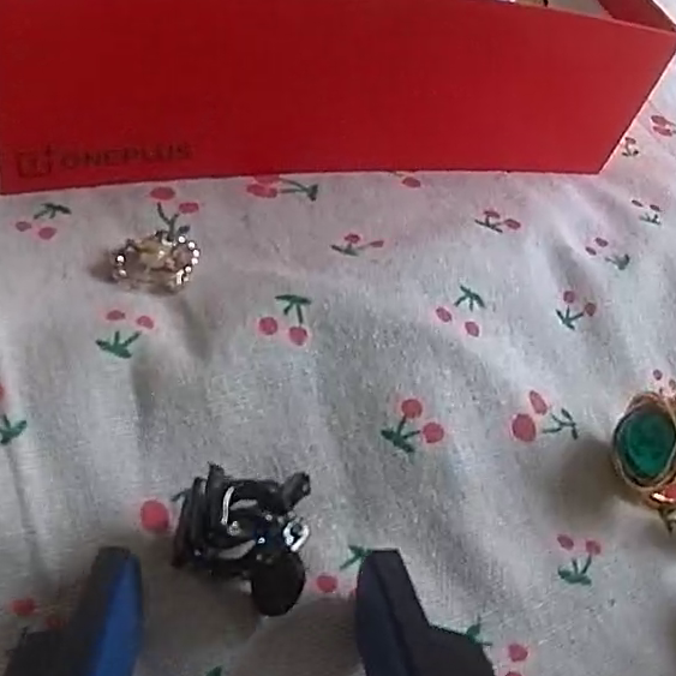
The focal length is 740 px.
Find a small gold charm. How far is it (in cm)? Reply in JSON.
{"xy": [155, 258], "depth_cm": 15.7}
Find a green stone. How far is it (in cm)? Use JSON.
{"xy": [650, 450], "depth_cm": 14.0}
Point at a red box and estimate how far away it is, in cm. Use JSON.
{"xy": [276, 102], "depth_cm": 15.9}
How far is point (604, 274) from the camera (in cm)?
17.4
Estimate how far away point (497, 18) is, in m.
0.147
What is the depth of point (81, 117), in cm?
15.0
